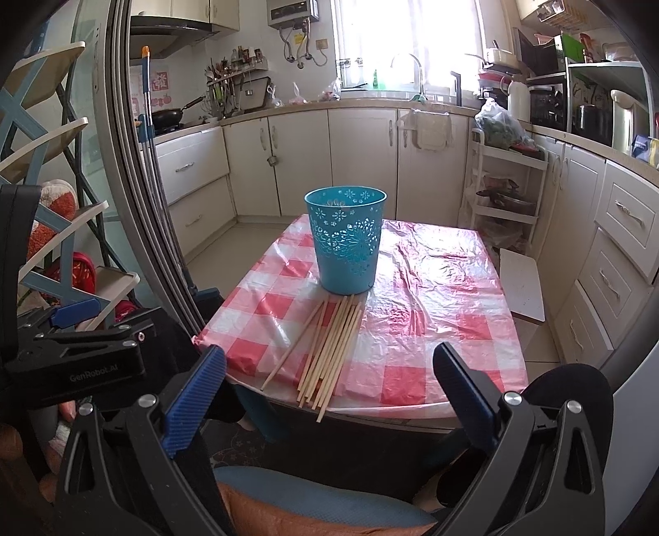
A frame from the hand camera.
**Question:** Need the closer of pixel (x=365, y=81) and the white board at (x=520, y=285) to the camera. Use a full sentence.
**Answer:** Of pixel (x=365, y=81) and the white board at (x=520, y=285), the one in front from the camera's view is the white board at (x=520, y=285).

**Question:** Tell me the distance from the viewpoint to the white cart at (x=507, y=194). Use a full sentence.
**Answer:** The camera depth at the white cart at (x=507, y=194) is 85.3 centimetres.

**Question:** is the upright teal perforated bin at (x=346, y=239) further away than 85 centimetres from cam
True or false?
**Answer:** false

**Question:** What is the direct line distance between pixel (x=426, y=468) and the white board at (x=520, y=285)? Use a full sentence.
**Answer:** The direct distance between pixel (x=426, y=468) and the white board at (x=520, y=285) works out to 59.2 centimetres.

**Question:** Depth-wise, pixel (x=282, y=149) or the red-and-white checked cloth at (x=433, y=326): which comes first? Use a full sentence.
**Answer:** Of the two, pixel (x=282, y=149) and the red-and-white checked cloth at (x=433, y=326), the one nearest the camera is the red-and-white checked cloth at (x=433, y=326).

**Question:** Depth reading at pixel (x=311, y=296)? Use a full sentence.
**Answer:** The depth of pixel (x=311, y=296) is 41.3 centimetres.

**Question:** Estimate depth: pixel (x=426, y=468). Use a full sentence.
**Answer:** Pixel (x=426, y=468) is at a depth of 49.5 centimetres.

